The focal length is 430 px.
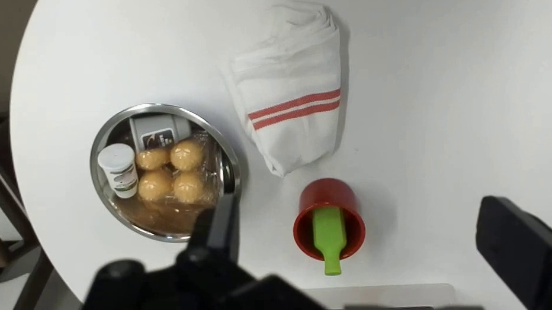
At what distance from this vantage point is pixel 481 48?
1.657 feet

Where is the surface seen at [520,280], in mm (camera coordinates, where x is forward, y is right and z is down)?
(134, 76, 39)

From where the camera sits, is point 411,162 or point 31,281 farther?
point 31,281

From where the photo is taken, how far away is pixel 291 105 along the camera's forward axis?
0.54 metres

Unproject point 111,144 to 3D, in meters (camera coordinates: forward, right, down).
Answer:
(0.564, -0.214, -0.013)

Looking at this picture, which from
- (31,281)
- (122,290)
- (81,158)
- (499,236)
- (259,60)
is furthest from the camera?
(31,281)

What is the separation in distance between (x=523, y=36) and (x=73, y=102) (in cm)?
56.6

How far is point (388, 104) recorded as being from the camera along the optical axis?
545 millimetres

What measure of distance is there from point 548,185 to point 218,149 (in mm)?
433

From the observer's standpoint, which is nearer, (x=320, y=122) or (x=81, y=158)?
(x=320, y=122)

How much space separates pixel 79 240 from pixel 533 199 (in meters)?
0.68

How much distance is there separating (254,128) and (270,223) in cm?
16.7

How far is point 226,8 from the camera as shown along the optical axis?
51.5 centimetres

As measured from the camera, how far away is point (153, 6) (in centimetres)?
52.3

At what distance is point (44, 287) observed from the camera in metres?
1.16

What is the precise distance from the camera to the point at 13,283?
113.7 cm

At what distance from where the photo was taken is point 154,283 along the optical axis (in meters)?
0.11

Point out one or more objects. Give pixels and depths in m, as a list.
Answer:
- white towel (297,75): 0.527 m
- green utensil (329,232): 0.541 m
- silver bowl (155,109): 0.523 m
- red cup (309,193): 0.578 m
